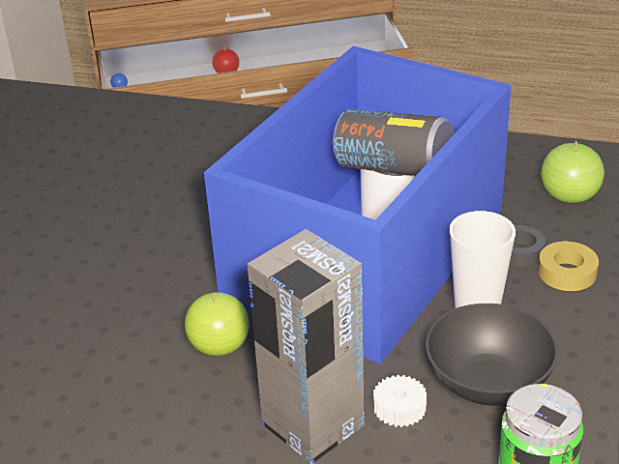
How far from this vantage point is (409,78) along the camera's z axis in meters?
1.283

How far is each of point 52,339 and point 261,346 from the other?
292 millimetres

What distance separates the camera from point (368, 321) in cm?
110.5

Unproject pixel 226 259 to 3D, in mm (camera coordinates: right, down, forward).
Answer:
(-87, 29, 1171)

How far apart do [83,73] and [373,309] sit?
2.658 meters

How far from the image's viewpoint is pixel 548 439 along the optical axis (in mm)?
914

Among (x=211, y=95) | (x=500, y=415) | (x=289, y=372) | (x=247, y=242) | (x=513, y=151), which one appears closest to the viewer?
(x=289, y=372)

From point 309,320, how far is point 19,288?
1.499ft

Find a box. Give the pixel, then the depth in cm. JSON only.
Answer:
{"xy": [309, 343], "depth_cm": 94.1}

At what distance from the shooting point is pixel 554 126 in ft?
10.522

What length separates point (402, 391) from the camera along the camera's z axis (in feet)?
3.533

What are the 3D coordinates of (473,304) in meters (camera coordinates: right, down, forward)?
(0.165, 0.073, 1.127)

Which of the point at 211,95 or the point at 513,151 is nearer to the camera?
the point at 513,151

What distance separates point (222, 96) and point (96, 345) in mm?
1583

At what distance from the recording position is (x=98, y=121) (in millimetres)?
1530

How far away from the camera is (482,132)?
1191mm

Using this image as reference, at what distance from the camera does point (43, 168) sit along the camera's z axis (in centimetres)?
144.2

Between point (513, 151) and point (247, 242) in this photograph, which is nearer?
point (247, 242)
